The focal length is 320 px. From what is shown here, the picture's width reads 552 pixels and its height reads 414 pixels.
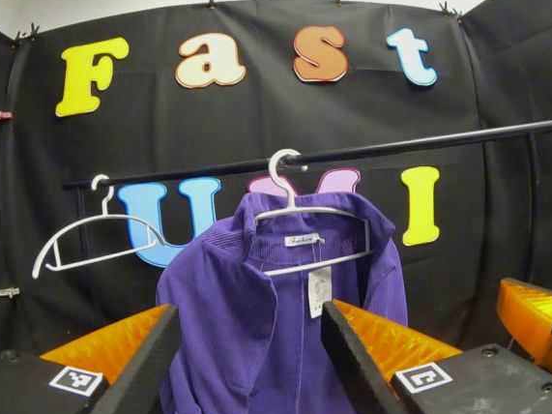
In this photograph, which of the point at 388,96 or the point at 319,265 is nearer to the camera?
the point at 319,265

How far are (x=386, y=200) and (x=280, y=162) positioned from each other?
63.8cm

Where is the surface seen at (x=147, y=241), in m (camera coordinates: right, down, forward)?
(-0.400, 0.134, 0.914)

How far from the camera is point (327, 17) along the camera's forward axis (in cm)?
94.4

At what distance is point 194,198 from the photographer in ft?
3.057

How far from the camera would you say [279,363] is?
1.558 feet

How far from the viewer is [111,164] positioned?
903 mm

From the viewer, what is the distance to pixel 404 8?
3.156ft

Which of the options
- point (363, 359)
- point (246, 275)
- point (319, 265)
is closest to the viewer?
point (363, 359)

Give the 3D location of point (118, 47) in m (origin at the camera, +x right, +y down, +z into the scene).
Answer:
(-0.565, -0.633, 0.865)

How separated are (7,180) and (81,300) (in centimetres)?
58.0

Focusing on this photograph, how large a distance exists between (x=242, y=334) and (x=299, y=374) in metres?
0.170

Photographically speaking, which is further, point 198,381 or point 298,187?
point 298,187

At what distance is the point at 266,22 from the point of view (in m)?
0.927

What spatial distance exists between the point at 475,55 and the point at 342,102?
660mm

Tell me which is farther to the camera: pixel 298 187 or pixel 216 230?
pixel 298 187

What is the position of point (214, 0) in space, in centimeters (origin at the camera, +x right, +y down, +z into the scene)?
(-22.6, -89.6, 92.6)

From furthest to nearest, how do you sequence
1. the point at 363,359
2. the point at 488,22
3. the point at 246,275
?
the point at 488,22
the point at 246,275
the point at 363,359

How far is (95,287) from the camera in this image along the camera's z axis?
93.8 cm

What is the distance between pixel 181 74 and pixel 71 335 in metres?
1.204

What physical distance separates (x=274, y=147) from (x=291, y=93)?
220 mm

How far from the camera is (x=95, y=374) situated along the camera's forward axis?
76mm

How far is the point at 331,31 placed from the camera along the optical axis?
940 millimetres
